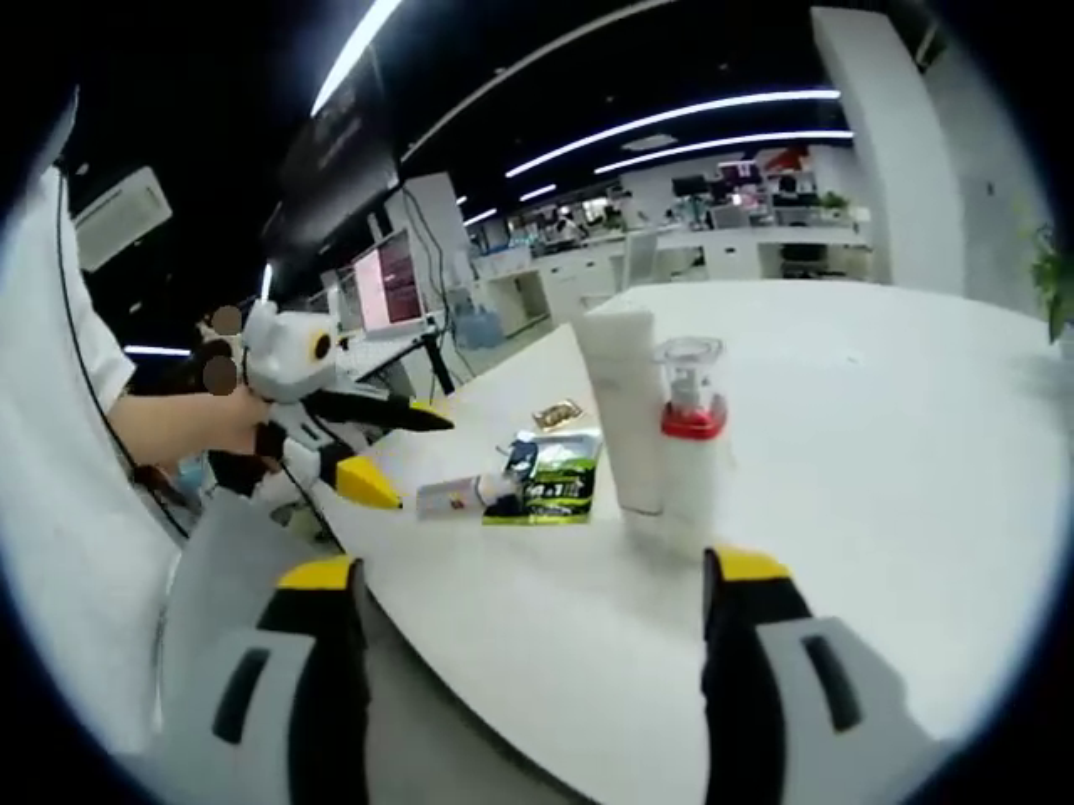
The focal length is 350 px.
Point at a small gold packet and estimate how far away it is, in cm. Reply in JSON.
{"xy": [564, 411], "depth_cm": 51.3}
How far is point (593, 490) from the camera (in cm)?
34.2
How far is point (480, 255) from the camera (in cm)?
400.3
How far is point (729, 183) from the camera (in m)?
3.509
